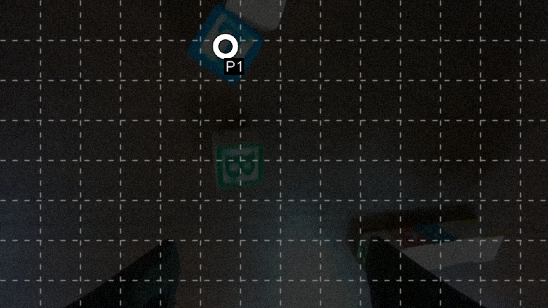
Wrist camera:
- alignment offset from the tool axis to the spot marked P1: 26 mm left and 59 mm up
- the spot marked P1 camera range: 149 mm
